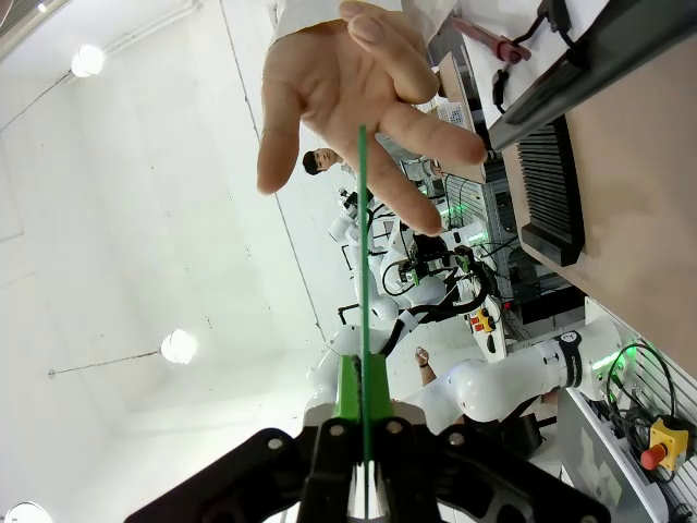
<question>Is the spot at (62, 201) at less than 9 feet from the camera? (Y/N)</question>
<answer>N</answer>
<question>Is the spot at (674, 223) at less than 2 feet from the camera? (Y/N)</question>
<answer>Y</answer>
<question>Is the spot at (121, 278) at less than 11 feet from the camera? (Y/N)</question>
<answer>N</answer>
